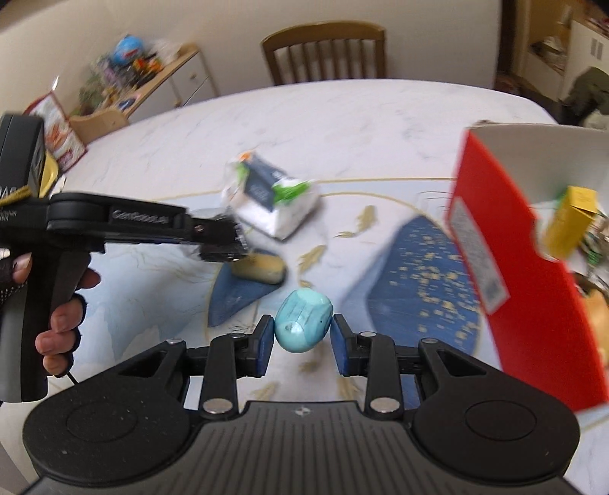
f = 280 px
Q: Is the red box near (x=532, y=275) farther from the camera than the spot at (x=147, y=33), or is it the other way around? Return JSON.
A: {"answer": "spot at (x=147, y=33)"}
Q: How do the blue egg near (x=302, y=320) and the spot at (x=294, y=276) compare, which is closer to the camera? Return JSON.
A: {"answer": "blue egg near (x=302, y=320)"}
Q: i need the depth for the spot at (x=168, y=434)
Measure in millimeters. Return JSON.
A: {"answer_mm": 43}
Q: Distance of the blue egg near (x=302, y=320) relative to the spot at (x=64, y=212) in millimeters? Return JSON.
A: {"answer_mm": 131}
Q: Next, the distance between the spot at (x=444, y=283) and the red box near (x=532, y=275). Measure in millimeters. Return JSON.
A: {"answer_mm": 96}
